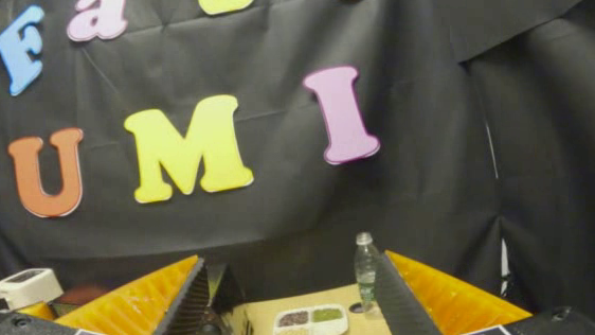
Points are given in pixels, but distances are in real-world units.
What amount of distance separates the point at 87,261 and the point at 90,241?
0.077 meters

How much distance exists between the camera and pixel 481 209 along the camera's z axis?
39.18 inches

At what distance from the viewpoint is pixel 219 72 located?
3.258 ft

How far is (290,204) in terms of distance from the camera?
96.8cm

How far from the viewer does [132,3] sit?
95.6cm

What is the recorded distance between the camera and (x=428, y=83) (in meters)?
1.014

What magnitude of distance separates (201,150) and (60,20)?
2.494ft

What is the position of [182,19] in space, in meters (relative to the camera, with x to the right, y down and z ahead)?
(-0.380, -0.544, 0.978)

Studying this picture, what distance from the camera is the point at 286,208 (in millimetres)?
967

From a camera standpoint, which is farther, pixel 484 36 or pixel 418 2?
pixel 418 2

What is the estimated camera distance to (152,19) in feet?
3.174

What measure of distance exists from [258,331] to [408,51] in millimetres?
1025

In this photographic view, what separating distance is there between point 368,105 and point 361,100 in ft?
0.095

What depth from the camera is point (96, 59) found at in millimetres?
926

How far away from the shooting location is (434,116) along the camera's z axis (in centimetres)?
101.1

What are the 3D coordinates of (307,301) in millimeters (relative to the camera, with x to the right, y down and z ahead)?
(30, 414, 862)

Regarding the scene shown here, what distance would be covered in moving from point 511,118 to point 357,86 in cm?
48.9

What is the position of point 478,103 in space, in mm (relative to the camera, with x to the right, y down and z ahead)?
(604, -223, 1004)

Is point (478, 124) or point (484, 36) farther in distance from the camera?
point (478, 124)

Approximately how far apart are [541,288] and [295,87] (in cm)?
105.0
